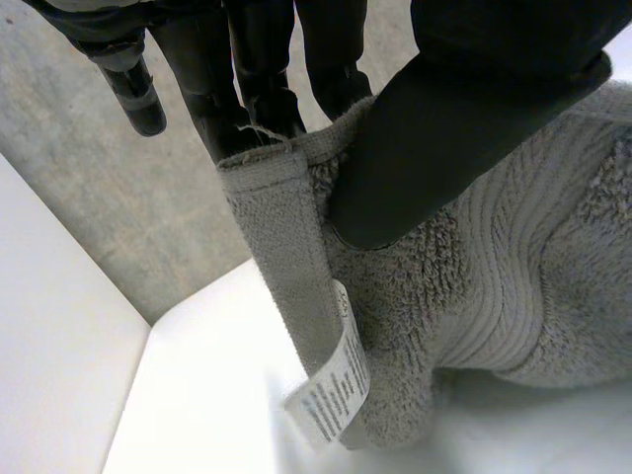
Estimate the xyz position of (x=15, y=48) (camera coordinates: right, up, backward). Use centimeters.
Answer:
(-42.1, 26.7, -53.7)

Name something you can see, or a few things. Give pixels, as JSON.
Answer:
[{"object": "white care label", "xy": [334, 380]}, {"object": "towel", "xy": [474, 286]}]

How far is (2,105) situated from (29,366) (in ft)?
1.303

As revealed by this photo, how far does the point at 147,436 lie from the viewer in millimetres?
394

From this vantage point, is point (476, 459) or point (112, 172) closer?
point (476, 459)

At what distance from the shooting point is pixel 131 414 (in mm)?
450

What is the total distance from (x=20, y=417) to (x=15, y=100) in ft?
1.474

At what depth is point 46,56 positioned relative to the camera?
0.547 meters

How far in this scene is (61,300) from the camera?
0.490m

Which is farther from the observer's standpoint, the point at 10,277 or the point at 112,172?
the point at 112,172

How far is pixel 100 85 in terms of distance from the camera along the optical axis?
0.570 meters

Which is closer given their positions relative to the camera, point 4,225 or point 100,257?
point 4,225

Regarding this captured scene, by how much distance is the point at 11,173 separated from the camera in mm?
551

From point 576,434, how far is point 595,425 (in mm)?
11

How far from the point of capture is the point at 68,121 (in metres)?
0.574

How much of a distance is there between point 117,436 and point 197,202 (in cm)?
35.9

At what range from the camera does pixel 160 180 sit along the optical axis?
0.625 metres

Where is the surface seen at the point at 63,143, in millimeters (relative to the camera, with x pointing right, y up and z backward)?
(-382, 146, -580)
